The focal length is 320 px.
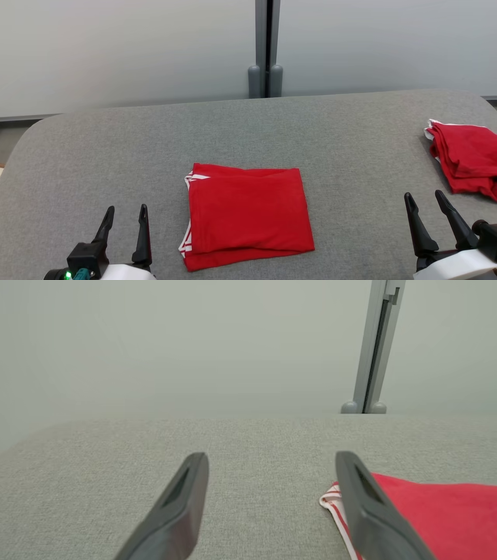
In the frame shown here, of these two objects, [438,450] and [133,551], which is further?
[438,450]

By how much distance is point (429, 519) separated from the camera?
0.691ft

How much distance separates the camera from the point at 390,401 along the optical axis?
2.561 feet

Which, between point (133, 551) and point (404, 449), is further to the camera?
point (404, 449)

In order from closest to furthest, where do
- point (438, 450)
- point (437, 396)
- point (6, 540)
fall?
1. point (6, 540)
2. point (438, 450)
3. point (437, 396)

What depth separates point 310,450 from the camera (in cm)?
36.5

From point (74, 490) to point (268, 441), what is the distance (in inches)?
8.28

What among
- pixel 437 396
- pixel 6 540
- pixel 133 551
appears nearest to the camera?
pixel 133 551

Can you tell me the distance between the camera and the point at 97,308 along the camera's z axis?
725 millimetres

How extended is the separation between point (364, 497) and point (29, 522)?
0.312 meters

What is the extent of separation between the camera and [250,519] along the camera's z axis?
0.888 ft

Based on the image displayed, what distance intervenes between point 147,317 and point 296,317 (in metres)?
0.324

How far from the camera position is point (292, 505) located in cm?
28.3

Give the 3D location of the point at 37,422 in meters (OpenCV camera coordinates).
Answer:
(-0.540, 0.007, 0.864)

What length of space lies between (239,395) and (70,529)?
561 mm

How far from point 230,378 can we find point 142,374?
20.8 centimetres

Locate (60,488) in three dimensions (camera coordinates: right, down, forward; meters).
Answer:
(-0.186, 0.068, 0.330)

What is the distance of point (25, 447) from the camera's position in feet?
1.408

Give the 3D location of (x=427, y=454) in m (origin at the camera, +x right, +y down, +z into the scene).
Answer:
(0.205, 0.039, 0.346)

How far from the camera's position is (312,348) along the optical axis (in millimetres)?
735

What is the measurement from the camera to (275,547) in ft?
0.801

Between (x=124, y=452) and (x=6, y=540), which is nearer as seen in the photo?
(x=6, y=540)

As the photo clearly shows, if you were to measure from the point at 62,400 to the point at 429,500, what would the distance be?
857 mm
